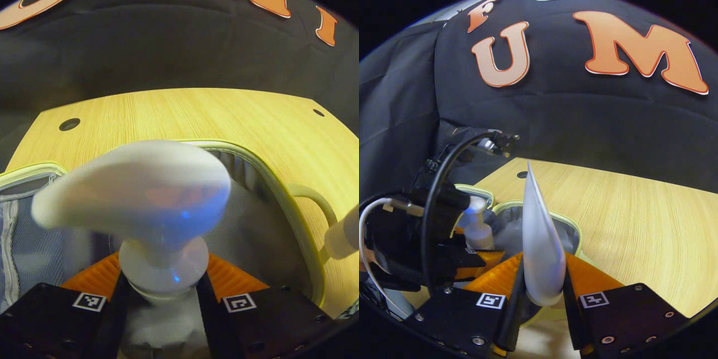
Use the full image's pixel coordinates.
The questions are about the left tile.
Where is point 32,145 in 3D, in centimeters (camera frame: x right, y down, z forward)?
(-31.4, -8.4, 28.4)

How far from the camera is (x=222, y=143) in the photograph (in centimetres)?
22.2

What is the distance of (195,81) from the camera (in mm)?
482

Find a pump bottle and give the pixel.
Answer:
(143, 198)

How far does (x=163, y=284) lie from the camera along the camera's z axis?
90 millimetres

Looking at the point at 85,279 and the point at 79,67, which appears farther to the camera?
the point at 79,67

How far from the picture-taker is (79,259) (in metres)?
0.134

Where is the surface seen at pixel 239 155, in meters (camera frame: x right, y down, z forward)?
(0.077, -0.035, 0.221)

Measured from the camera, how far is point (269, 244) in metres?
0.167

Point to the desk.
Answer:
[198, 114]

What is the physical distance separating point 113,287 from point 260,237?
158 millimetres

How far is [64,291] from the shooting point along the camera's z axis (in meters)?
0.060

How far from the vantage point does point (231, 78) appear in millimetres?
487

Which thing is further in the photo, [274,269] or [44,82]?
[44,82]

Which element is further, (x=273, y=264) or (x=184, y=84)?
(x=184, y=84)

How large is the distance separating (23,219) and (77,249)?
0.305 feet

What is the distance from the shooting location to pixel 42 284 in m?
0.059

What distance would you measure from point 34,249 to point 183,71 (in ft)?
1.868

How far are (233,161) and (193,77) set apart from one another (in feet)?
1.331
